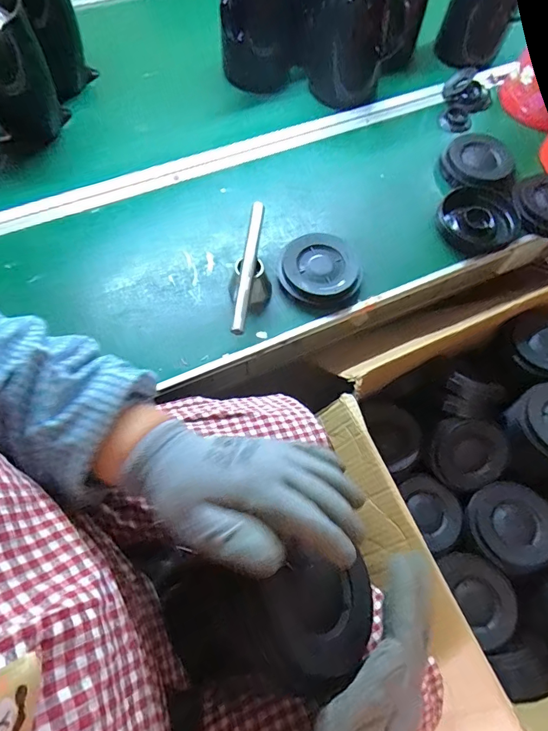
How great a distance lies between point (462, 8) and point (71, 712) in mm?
1137

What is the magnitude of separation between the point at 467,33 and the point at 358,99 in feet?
0.851

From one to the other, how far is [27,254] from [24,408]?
0.431 metres

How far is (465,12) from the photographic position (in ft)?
2.630

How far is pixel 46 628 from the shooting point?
0.200 meters

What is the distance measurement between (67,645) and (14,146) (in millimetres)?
801

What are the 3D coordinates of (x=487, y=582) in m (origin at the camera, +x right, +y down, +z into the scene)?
(0.300, 0.306, 0.589)

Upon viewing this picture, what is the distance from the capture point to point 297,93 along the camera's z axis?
0.808 metres

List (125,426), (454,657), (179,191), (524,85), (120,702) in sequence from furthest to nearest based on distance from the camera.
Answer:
(524,85)
(179,191)
(454,657)
(125,426)
(120,702)

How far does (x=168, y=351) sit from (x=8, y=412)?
29.5cm

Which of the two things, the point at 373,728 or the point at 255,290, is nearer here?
the point at 373,728

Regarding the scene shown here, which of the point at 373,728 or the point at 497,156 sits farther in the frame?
the point at 497,156

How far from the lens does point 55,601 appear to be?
0.713 feet

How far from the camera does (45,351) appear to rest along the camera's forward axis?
295mm

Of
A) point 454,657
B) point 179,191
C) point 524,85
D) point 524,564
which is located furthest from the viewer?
point 524,85

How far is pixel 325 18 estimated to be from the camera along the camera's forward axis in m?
0.721

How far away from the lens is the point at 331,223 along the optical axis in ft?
2.220

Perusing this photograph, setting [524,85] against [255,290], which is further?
[524,85]

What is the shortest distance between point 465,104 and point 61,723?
1009 millimetres

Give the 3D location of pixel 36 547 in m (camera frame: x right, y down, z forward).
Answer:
(-0.137, 0.105, 0.241)

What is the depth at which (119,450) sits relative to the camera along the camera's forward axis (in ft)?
0.912

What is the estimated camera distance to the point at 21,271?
60.1 cm

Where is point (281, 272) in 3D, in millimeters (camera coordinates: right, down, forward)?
(11, -137, 614)
